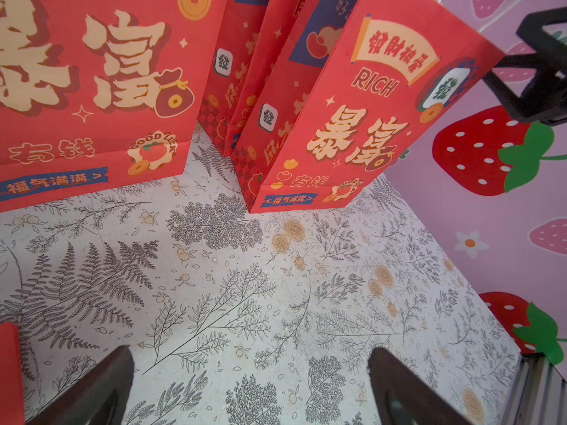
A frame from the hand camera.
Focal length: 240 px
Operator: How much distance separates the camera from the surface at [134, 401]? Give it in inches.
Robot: Close to 7.1 inches.
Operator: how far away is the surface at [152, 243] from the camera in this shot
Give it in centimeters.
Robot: Looks like 25.5 centimeters.
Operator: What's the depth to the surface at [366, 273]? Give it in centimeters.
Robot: It's 40.1 centimeters away.
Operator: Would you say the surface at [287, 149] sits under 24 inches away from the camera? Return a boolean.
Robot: True
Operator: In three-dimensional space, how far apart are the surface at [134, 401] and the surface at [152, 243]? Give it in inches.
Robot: Estimated: 5.5 inches.
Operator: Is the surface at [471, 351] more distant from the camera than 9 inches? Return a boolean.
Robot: True
